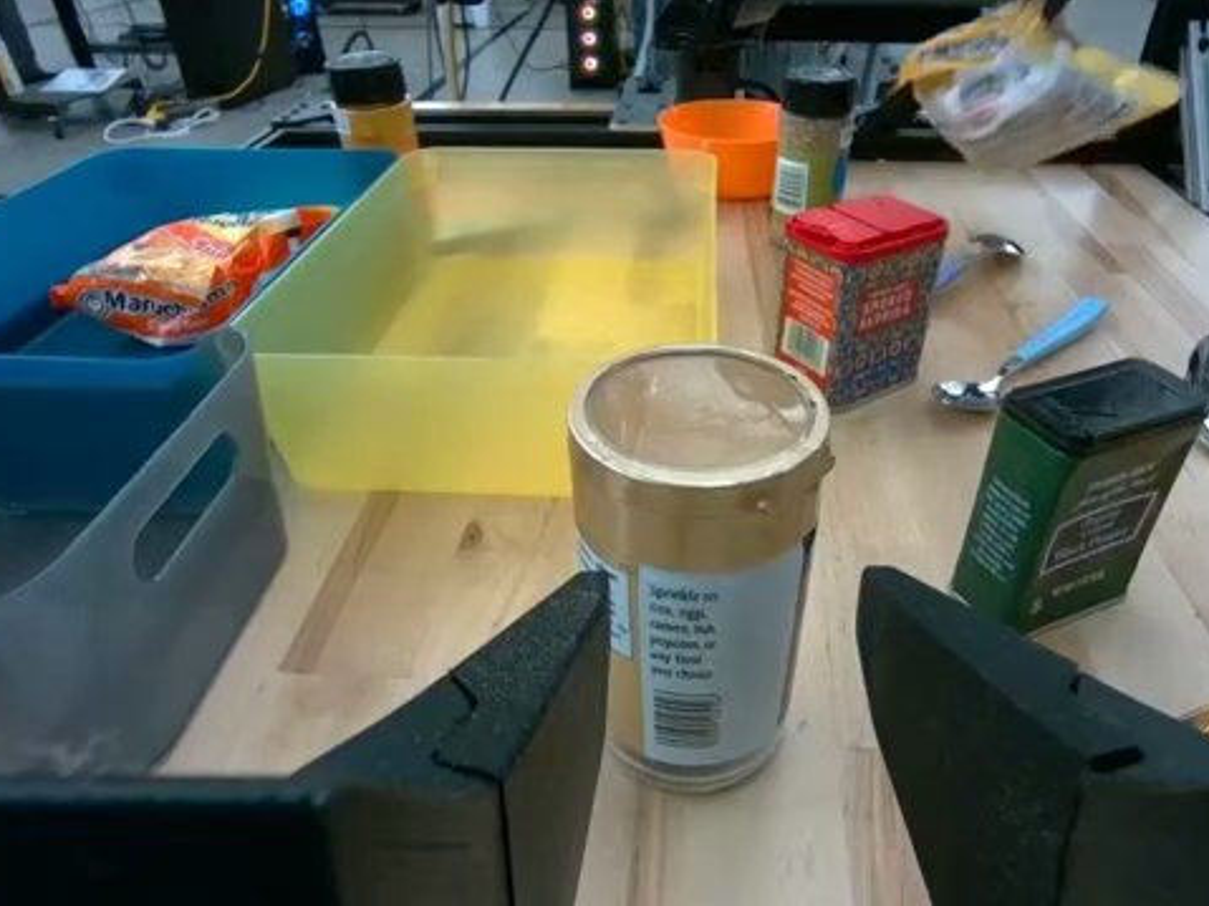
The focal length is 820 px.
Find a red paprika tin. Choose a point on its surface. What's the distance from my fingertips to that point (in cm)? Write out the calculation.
Where the fingertips would meet: pixel (737, 603), depth ≈ 11.0 cm
Red paprika tin: pixel (864, 241), depth ≈ 33.9 cm
Ahead = object depth − fingertip depth = 33.9 − 11.0 = 22.9 cm
Right of the fingertips ≈ 7.4 cm
Down from the fingertips ≈ -11.0 cm
Straight-line distance = √(ahead² + right² + down²) = √(22.9² + 7.4² + (-11.0)²) = 26.5 cm
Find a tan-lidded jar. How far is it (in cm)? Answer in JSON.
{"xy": [700, 455], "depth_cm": 17.3}
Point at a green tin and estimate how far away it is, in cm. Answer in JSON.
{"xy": [1094, 437], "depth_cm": 22.5}
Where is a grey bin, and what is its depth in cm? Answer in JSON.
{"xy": [51, 606], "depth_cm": 18.6}
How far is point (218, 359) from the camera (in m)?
0.290
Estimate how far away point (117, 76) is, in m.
3.620
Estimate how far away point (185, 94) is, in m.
3.808
